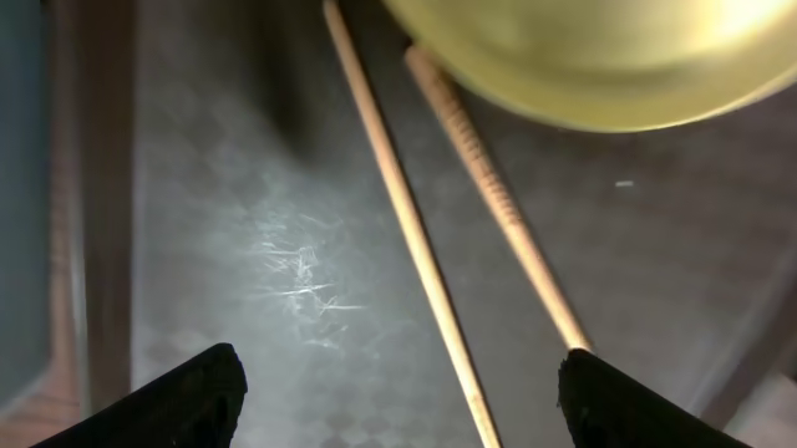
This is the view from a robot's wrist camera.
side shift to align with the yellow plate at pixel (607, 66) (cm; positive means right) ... +6.9
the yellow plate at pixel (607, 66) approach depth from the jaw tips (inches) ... 2.9
